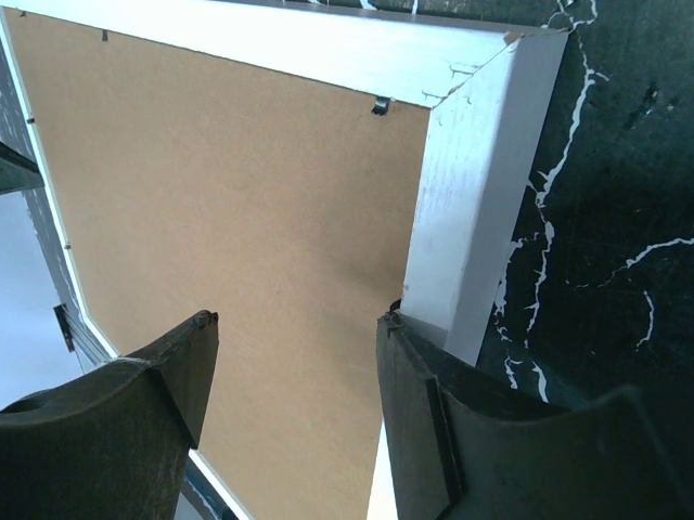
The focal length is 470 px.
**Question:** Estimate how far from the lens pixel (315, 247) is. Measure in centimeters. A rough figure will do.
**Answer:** 18 centimeters, roughly.

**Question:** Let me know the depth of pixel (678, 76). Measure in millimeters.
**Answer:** Approximately 101 millimeters.

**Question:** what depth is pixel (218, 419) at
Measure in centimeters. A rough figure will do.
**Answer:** Depth: 32 centimeters.

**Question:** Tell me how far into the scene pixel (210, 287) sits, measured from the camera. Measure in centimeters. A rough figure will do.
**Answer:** That's 26 centimeters.

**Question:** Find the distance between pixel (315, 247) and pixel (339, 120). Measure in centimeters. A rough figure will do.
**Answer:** Looks like 5 centimeters.

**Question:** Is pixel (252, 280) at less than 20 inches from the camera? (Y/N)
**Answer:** Y

